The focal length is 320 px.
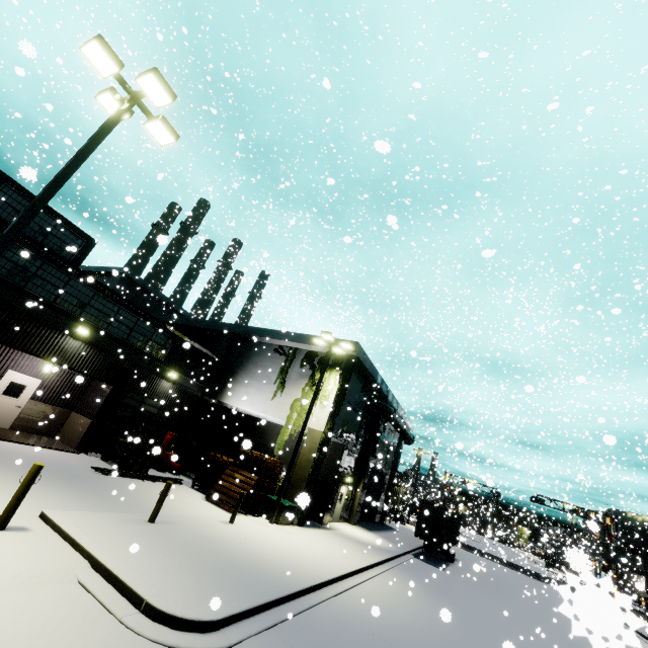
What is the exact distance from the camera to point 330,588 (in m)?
10.5

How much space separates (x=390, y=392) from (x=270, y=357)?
426 inches

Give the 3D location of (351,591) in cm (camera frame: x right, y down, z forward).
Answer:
(96, 925, 1119)

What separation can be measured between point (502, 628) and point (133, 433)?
20231 mm

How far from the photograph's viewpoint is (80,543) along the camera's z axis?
7.11 m

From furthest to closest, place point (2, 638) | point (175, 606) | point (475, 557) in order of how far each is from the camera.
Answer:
point (475, 557)
point (175, 606)
point (2, 638)

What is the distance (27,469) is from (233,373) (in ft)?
44.6

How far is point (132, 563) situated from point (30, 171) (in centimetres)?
778

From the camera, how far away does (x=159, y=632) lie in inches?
218

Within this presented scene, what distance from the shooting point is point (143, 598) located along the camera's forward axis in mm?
5988

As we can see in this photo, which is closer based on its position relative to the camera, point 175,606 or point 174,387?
point 175,606

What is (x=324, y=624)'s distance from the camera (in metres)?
8.15

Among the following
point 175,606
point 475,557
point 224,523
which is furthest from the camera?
point 475,557

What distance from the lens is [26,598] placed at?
530cm

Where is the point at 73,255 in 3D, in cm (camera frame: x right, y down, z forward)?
(-1387, -378, 1794)

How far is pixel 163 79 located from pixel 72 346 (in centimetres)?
1353

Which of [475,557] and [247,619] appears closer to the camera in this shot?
[247,619]

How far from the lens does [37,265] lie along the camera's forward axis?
47.0 ft

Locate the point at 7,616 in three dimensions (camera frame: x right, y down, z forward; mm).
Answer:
(-4696, 4335, 4809)

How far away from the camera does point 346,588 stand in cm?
1110

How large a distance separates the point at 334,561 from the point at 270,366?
12.8 metres

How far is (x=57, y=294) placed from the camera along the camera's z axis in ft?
49.3

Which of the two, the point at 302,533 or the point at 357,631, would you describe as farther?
the point at 302,533
